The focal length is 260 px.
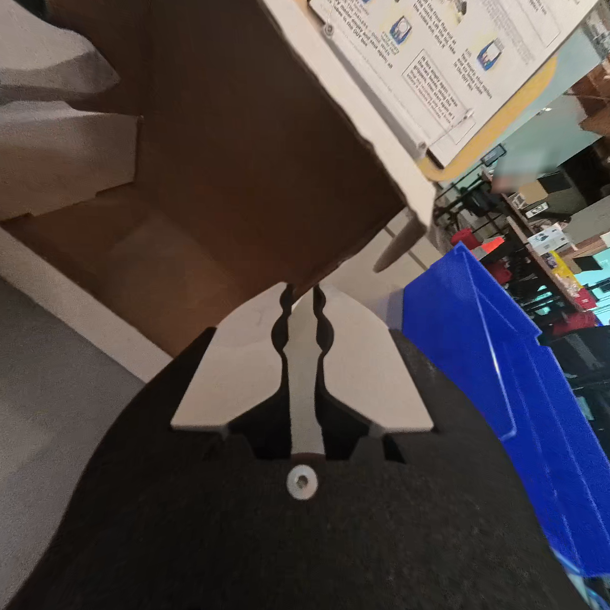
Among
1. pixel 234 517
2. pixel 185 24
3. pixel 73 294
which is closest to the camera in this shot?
pixel 234 517

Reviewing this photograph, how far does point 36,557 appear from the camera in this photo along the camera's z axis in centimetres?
9.6

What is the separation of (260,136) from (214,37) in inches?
1.63

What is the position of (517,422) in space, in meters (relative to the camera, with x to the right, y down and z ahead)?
(0.284, 0.157, 0.343)

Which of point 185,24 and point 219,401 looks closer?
point 219,401

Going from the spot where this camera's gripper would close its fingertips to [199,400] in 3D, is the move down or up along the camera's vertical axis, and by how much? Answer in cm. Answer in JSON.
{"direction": "down", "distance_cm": 3.5}

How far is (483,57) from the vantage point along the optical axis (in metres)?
0.35

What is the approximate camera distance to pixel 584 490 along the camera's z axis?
0.862 ft

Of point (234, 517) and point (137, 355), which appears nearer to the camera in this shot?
point (234, 517)

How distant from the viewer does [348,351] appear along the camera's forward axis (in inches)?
3.31

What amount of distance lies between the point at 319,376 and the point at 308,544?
0.126 ft

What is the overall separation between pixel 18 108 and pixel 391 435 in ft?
0.61

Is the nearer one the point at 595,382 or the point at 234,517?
the point at 234,517

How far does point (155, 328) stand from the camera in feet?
0.52

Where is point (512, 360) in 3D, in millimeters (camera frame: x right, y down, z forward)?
(326, 87, 401)

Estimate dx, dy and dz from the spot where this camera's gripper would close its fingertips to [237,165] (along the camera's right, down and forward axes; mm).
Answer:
(-39, -71, 6)

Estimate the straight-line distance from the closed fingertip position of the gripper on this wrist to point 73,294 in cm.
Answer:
12.7

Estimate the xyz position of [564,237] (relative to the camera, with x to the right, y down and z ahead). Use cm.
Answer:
(228.0, -59.6, 224.7)

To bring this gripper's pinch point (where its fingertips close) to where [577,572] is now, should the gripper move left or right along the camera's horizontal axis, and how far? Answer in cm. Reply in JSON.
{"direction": "right", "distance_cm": 23.3}

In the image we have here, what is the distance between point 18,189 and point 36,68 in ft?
0.25

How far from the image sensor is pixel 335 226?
14.7 centimetres

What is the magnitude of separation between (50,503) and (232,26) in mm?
214

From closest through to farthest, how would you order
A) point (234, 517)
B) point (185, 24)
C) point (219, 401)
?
point (234, 517) < point (219, 401) < point (185, 24)

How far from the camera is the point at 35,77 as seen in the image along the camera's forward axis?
0.273ft

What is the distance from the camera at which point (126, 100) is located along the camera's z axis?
137 mm

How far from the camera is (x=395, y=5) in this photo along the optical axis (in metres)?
0.33

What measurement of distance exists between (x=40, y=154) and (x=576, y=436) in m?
0.52
